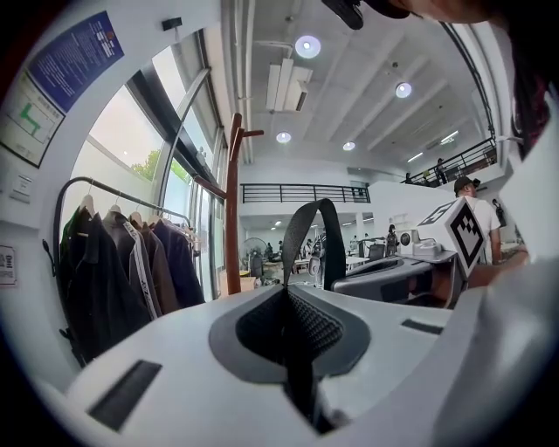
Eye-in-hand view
(1) Does the pole at (231, 202) appear deeper in the image than pixel (325, 123)? Yes or no?
Solution: no
(2) quick check: pixel (342, 203) or pixel (248, 200) closer to cam?
Solution: pixel (248, 200)
